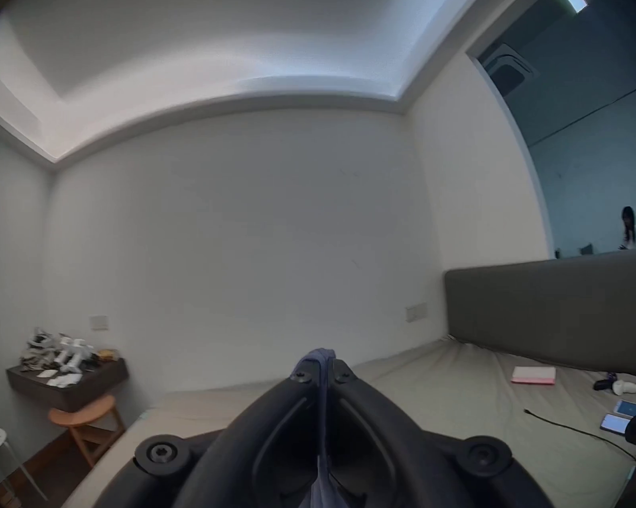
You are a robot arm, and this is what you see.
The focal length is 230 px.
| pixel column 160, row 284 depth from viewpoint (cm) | 114.5 |
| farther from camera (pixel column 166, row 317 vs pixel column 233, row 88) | pixel column 233, row 88 |
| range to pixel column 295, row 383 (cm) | 8.3 |
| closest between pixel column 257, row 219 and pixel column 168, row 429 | pixel column 168, row 429 |
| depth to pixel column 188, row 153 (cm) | 128.1 |
